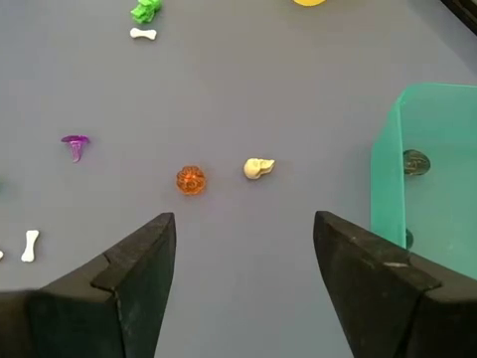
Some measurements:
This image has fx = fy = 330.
<question>How far is the orange bead-like trinket from the end of the gripper fingers?</question>
<answer>About 15 cm.</answer>
<question>Vertical misalignment, gripper frame, to the green translucent bin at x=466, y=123: how much and which way?</question>
<answer>1 cm up.</answer>
<question>Estimate the camera's range to the green translucent bin.</question>
<answer>About 23 cm.</answer>
<question>Sideways move to line up with the green translucent bin, please.</question>
<answer>17 cm to the right.</answer>
